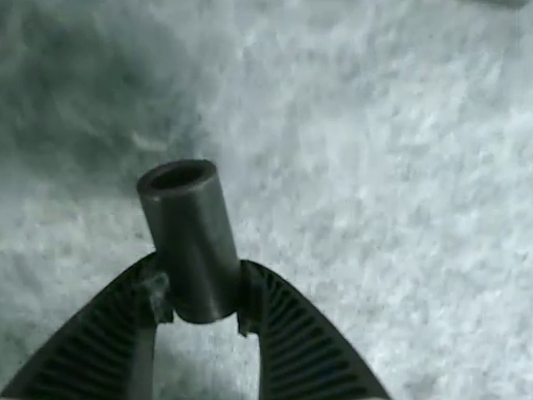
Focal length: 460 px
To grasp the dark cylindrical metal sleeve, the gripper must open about 2 centimetres.
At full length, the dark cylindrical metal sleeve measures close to 4 centimetres.
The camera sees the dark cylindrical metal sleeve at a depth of 11 centimetres.
